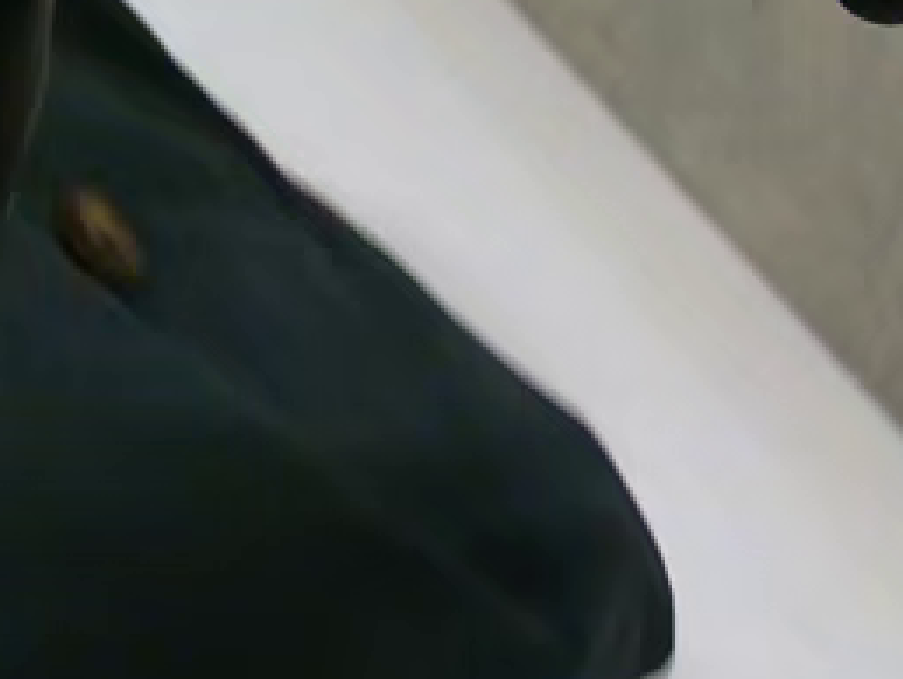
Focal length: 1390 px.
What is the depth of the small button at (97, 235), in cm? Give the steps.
Actual size: about 1.6 cm
Opposite edges: (60, 198), (139, 277)
Size in pixels = sqrt((139 - 60)^2 + (277 - 198)^2) = 112 px
Depth = focal length * actual size / size in pixels = 1390 * 1.6 / 112 = 19.9 cm
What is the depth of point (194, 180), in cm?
22.0
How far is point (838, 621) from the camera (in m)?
0.462
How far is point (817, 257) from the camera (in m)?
0.720
